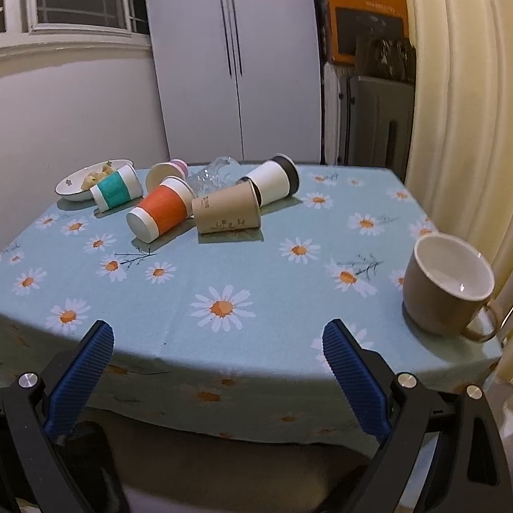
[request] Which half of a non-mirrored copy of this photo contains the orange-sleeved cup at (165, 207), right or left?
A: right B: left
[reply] B
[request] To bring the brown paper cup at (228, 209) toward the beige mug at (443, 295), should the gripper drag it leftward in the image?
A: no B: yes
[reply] A
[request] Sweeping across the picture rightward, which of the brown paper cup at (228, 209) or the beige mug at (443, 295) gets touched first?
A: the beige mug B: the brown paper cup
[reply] B
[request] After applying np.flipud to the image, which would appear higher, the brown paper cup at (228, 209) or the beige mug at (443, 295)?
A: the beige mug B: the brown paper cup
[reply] A
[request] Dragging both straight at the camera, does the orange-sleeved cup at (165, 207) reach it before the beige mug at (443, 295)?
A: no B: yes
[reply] A
